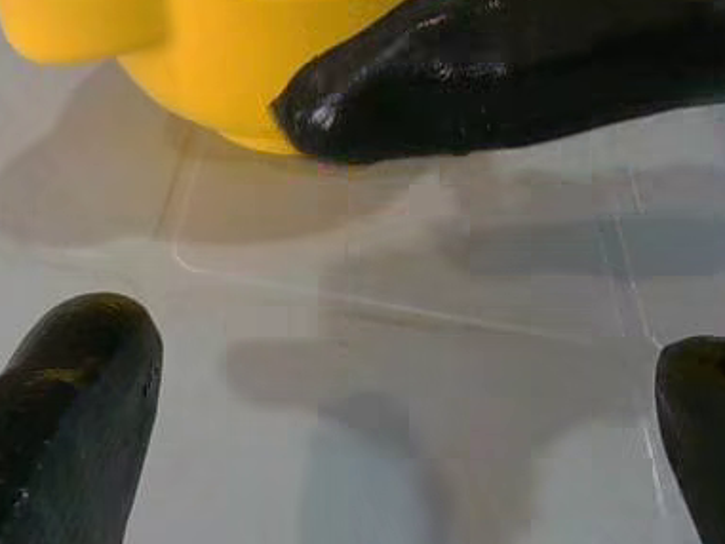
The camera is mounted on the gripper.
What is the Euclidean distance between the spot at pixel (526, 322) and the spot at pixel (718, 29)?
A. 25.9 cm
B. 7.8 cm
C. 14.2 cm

B.

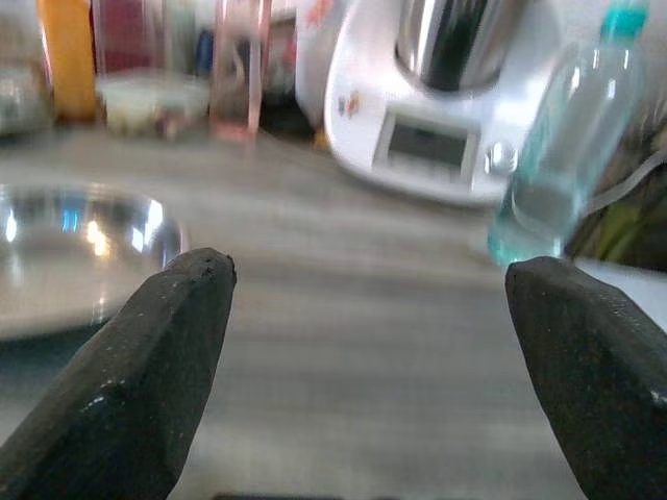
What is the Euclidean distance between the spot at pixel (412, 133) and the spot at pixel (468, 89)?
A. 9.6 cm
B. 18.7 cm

A.

